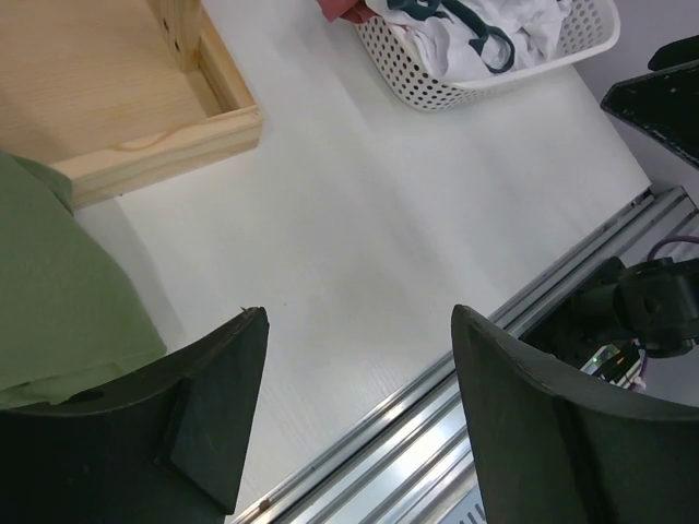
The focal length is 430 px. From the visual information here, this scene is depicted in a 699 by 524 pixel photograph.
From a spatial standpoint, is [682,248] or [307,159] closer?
[307,159]

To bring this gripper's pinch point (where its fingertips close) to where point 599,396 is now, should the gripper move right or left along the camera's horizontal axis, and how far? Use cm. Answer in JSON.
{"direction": "right", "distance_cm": 4.2}

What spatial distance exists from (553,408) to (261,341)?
97mm

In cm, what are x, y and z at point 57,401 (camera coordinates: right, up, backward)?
(-21.8, -10.1, -30.8)

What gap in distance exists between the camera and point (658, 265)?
0.395 metres

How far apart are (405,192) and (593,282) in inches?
10.32

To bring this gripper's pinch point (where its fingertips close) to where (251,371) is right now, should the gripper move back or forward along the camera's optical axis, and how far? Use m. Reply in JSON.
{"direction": "back", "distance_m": 0.019}

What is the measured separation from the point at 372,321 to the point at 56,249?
265mm

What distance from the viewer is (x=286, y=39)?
470 millimetres

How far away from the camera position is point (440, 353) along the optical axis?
1.425ft

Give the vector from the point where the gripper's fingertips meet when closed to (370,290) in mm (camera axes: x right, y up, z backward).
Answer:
(15, -9, -277)

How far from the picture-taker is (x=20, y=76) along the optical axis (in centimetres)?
36.1

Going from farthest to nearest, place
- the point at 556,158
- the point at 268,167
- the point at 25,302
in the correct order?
the point at 556,158
the point at 268,167
the point at 25,302

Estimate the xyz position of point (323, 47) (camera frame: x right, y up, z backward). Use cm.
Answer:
(-3.6, 24.6, -48.4)

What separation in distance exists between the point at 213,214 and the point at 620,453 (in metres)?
0.383

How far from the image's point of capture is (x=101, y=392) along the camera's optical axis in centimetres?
7.6

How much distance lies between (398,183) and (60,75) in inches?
13.07

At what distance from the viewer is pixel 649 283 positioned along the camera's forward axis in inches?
15.26

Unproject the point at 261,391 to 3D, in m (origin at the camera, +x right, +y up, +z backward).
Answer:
(-0.081, -0.111, -0.366)

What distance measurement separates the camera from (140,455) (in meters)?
0.066

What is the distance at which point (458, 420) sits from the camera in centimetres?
42.0

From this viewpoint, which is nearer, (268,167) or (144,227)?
(144,227)

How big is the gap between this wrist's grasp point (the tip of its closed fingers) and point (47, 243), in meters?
0.243

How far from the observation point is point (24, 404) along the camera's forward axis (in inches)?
11.77

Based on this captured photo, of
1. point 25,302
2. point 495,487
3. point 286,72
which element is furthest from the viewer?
point 286,72

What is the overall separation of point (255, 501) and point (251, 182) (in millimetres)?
281

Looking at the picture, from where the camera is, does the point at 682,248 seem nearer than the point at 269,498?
No
